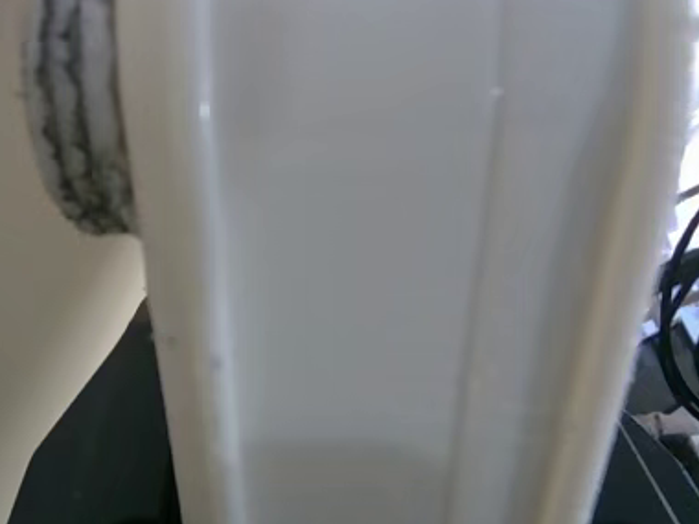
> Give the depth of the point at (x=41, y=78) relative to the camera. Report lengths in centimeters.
5 centimeters
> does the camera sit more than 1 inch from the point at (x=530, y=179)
Yes
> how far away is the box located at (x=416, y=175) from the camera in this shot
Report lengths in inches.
2 inches
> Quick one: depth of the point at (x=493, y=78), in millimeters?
53 millimeters
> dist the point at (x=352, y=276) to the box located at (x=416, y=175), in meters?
0.01 meters
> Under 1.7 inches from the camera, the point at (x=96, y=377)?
No
